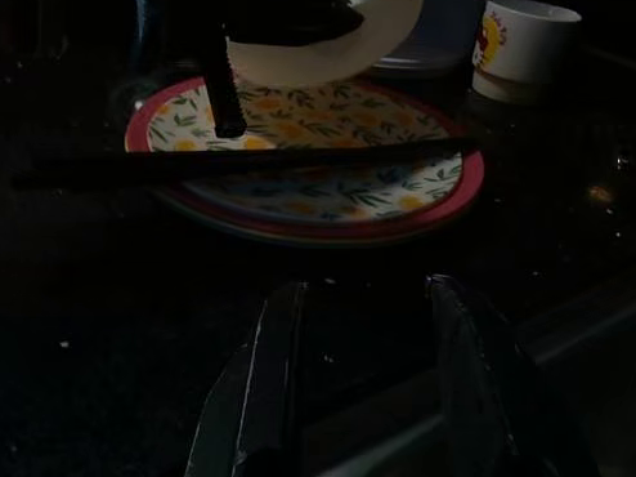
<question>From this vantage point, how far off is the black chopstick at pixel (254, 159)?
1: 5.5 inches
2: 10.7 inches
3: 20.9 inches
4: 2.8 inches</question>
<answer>2</answer>
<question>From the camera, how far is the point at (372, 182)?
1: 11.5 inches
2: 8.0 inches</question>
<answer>1</answer>
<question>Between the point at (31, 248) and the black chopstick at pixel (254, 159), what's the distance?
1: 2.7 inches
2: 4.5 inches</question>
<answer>2</answer>
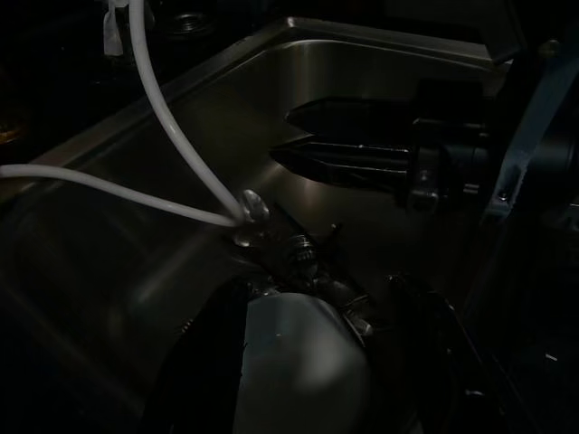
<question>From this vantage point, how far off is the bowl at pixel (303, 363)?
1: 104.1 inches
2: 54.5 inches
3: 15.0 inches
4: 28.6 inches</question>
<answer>3</answer>
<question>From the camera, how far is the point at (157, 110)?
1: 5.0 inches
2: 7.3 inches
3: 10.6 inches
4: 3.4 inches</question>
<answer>3</answer>
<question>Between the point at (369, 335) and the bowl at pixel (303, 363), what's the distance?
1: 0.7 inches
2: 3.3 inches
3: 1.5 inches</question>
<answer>2</answer>
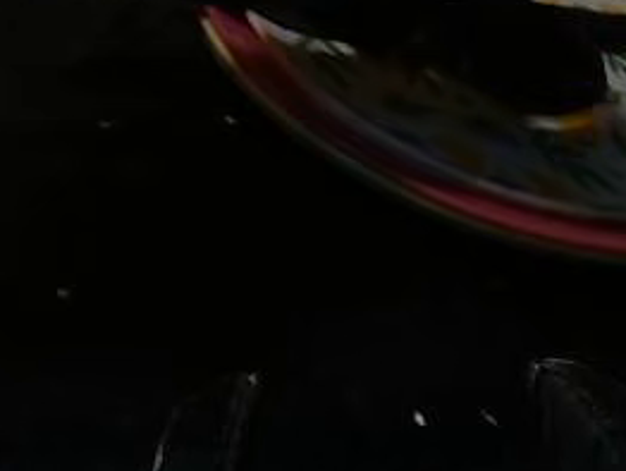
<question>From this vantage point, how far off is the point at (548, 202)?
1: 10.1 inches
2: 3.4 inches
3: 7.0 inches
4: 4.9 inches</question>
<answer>1</answer>
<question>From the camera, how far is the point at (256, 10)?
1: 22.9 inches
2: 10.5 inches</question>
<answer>2</answer>
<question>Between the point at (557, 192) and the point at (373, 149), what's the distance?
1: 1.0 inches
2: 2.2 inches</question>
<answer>2</answer>
